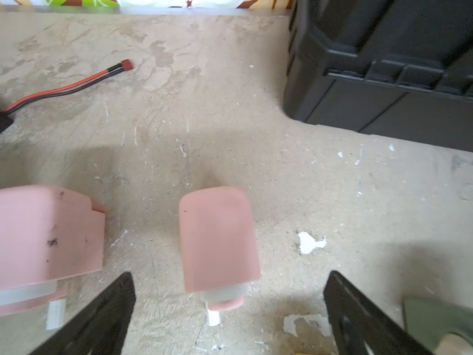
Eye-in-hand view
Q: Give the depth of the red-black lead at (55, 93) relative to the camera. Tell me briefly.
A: Maybe 9.8 in.
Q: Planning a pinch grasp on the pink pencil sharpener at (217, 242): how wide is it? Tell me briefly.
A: Approximately 2.0 in.
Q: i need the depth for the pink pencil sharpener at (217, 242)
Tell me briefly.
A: 5.6 in.
